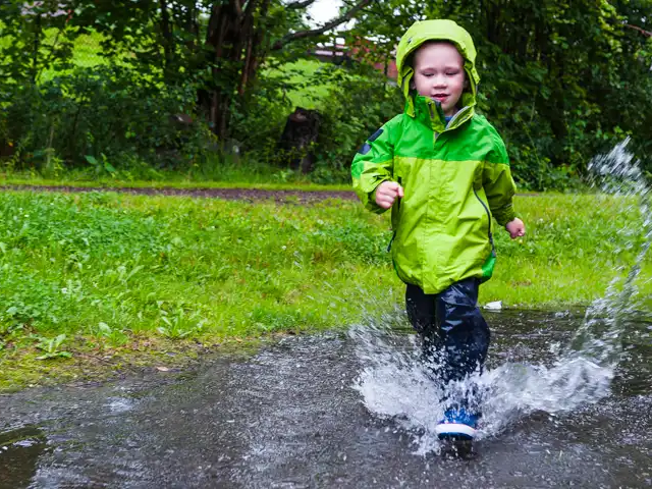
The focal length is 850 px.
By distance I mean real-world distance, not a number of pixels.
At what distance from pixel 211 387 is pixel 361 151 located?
1.35 m

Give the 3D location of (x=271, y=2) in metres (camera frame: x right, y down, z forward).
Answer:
(-0.97, -4.30, 15.08)

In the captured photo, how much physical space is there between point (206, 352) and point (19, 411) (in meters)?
1.35

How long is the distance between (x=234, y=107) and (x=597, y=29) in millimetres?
7249

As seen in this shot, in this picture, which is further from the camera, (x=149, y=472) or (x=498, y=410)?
(x=498, y=410)

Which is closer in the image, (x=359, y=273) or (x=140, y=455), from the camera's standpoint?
(x=140, y=455)

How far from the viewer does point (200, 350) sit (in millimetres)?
4878

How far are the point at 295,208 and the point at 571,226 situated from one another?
313cm

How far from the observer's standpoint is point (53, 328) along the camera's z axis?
4.84 metres

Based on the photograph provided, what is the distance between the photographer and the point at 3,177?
12.2 meters

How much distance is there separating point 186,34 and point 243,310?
9.32m

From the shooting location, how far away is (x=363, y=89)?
16302 mm

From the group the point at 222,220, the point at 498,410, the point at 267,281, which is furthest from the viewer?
the point at 222,220

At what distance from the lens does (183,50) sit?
14134 mm

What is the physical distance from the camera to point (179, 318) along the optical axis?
5.28 meters

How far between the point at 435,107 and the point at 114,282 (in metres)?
3.17

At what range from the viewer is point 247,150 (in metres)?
15.3

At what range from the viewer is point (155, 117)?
45.2ft

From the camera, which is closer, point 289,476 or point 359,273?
point 289,476

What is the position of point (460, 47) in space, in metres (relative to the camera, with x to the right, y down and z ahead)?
(0.57, -0.83, 3.56)

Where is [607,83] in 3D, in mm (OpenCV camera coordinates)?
(5920, -3394, 17702)

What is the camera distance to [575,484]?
282cm

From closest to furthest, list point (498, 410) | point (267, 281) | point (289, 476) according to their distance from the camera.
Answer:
point (289, 476), point (498, 410), point (267, 281)
